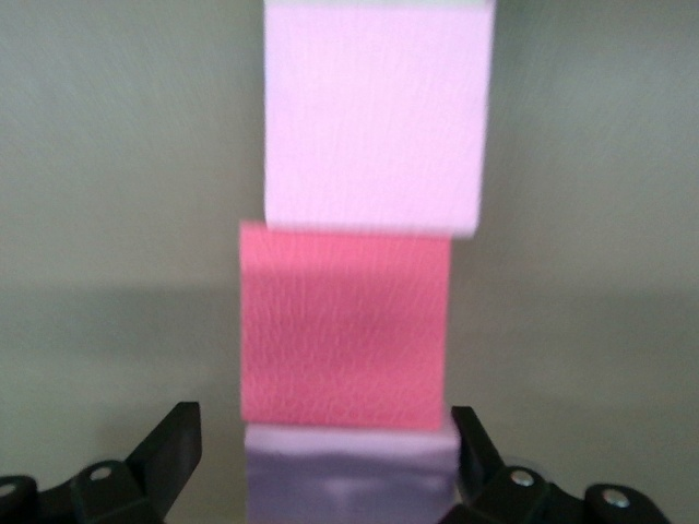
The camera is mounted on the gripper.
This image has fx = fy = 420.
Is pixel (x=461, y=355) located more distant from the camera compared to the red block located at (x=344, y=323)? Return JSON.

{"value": true}

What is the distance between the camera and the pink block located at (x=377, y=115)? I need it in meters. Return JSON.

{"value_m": 0.114}

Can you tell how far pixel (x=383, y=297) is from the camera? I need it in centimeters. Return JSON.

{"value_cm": 12.3}

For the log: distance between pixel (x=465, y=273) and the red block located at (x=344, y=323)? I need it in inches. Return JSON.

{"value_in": 3.1}

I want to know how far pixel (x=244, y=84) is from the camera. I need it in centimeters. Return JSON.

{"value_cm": 17.4}

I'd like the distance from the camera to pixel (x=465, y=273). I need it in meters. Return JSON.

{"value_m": 0.182}

